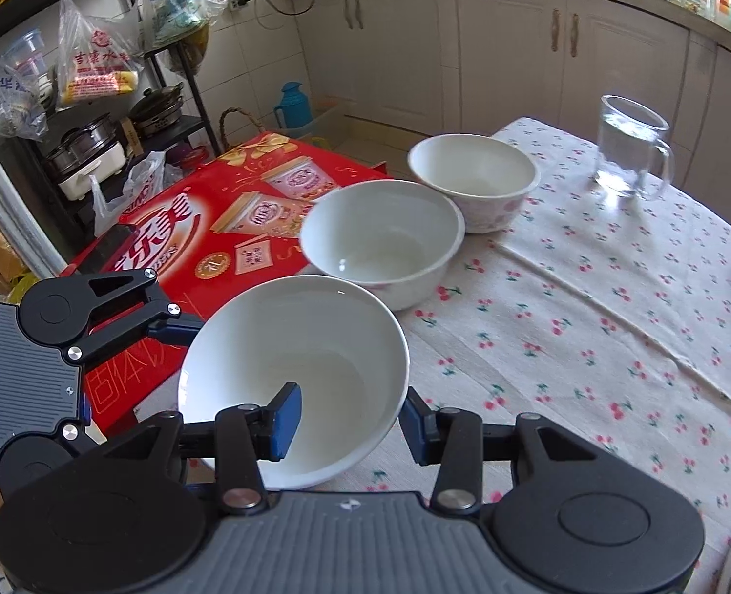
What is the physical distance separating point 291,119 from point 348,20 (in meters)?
0.517

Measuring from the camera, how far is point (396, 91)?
4.401 ft

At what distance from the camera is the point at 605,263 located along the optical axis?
26.8 cm

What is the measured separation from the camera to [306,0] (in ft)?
3.977

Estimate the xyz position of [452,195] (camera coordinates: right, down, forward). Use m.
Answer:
(0.063, -0.074, 0.252)

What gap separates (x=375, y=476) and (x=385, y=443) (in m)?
0.020

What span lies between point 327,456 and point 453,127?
55.16 inches

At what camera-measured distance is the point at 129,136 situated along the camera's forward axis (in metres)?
0.915

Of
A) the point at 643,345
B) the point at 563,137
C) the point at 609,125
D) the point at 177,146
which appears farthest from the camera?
the point at 177,146

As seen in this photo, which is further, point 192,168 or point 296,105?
point 296,105

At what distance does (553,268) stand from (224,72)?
5.216 ft

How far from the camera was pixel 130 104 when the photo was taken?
1031 mm

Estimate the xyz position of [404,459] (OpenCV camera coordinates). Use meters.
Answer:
(0.023, 0.091, 0.190)

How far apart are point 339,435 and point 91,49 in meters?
1.138

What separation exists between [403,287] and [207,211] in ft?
1.066

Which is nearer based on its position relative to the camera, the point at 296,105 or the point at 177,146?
the point at 177,146

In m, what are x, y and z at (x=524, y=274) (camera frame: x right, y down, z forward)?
(0.126, -0.018, 0.268)

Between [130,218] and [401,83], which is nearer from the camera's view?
[130,218]

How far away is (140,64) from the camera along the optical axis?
0.742m

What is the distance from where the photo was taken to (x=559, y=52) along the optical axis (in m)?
0.784

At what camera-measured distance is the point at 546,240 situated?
0.291m

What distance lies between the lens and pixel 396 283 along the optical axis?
208 mm

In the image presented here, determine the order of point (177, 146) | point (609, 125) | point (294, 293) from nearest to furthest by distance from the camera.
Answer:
point (294, 293)
point (609, 125)
point (177, 146)
